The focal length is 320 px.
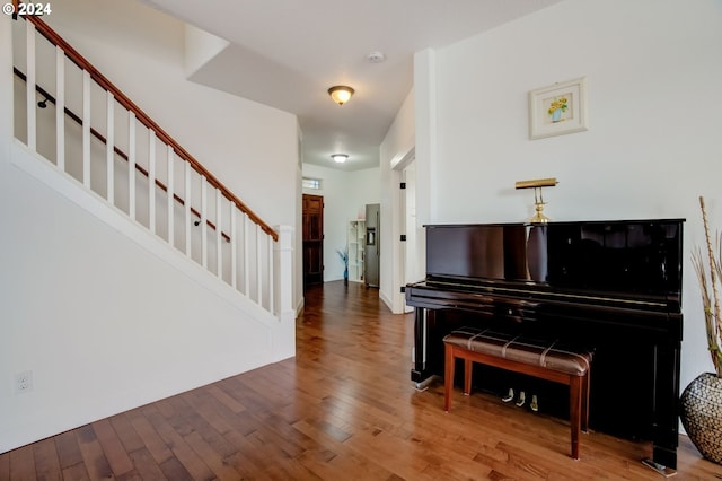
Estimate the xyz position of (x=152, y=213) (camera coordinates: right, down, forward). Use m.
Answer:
(-1.49, -0.19, 2.31)

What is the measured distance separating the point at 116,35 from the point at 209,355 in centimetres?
295

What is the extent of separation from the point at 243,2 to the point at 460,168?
76.1 inches

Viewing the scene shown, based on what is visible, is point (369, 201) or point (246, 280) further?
point (369, 201)

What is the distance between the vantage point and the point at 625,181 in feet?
6.39

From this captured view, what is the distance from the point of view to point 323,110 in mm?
4066

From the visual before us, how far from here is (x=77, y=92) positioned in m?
2.80

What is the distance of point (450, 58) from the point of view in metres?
2.65

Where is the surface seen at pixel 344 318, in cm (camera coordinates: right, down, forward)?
(-22, 107, 441)

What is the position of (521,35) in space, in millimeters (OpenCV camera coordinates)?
(1149, -1463, 2301)

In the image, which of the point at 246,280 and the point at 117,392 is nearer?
the point at 117,392

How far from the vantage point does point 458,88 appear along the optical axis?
2617 mm

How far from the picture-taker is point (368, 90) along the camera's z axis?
137 inches

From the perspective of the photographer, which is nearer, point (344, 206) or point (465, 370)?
point (465, 370)

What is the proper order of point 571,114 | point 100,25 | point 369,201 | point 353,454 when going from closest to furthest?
1. point 353,454
2. point 571,114
3. point 100,25
4. point 369,201

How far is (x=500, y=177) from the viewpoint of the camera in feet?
7.95

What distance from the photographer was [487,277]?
87.2 inches

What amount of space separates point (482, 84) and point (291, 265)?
2.28m

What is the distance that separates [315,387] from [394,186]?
10.3ft

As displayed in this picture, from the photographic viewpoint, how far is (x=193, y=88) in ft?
11.2

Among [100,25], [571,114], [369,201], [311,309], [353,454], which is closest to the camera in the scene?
[353,454]

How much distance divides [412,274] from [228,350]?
284cm

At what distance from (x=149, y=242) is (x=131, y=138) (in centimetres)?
73
